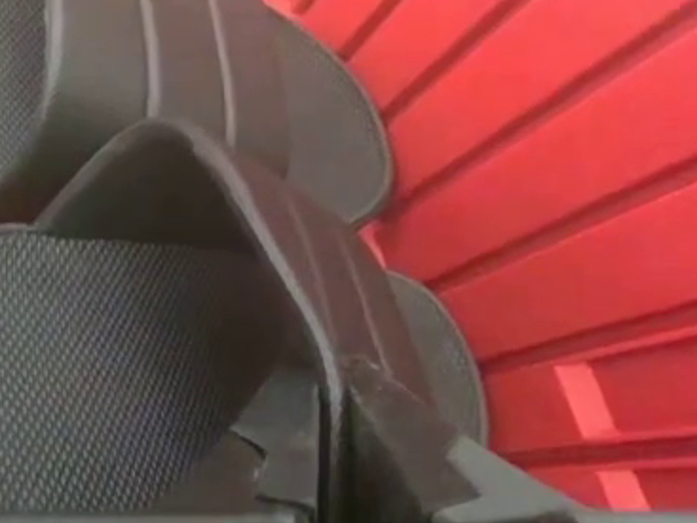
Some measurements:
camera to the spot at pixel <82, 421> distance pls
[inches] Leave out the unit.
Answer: 4.8
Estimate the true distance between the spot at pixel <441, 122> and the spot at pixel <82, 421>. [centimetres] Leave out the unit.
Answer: 15.8
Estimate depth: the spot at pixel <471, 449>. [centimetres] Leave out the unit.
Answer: 7.2
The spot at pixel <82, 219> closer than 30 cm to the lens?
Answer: yes
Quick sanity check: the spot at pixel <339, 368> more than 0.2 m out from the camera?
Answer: no
